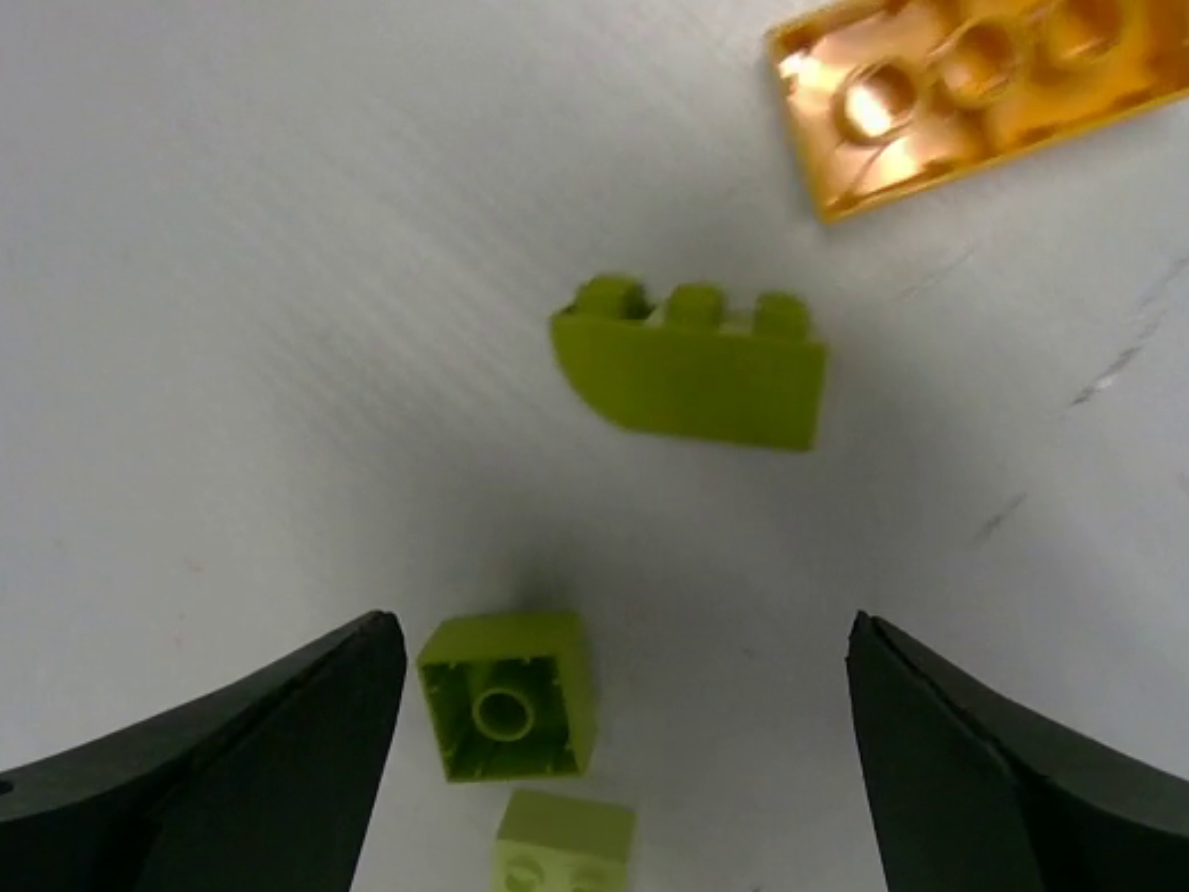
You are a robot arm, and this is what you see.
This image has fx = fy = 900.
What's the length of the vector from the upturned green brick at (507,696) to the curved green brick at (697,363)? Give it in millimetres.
89

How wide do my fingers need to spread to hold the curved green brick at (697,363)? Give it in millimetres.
27

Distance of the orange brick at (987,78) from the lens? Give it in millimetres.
142

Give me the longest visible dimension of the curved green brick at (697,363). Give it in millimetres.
46

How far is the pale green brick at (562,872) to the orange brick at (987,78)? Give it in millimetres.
184

